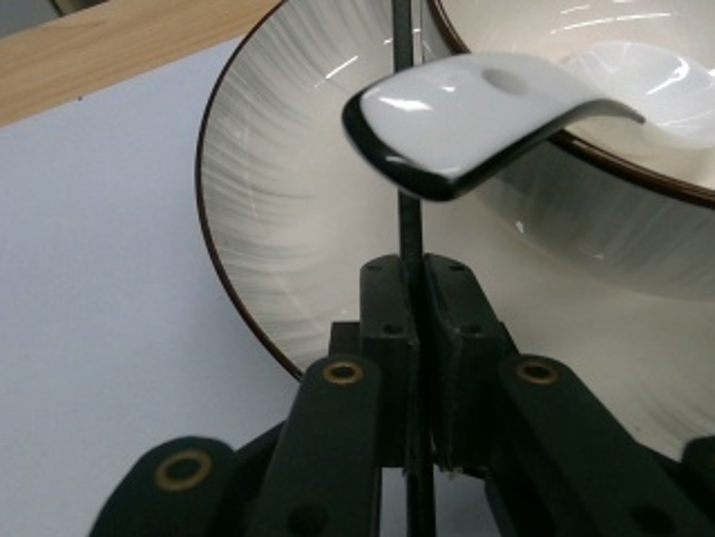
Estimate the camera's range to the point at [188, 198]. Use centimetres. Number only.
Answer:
16.3
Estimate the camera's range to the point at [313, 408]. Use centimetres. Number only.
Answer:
6.4
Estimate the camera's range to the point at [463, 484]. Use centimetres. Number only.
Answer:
10.4
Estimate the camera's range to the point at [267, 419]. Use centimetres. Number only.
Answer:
12.7
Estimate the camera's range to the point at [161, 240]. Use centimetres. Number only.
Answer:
15.6
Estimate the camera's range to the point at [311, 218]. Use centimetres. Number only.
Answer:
14.4
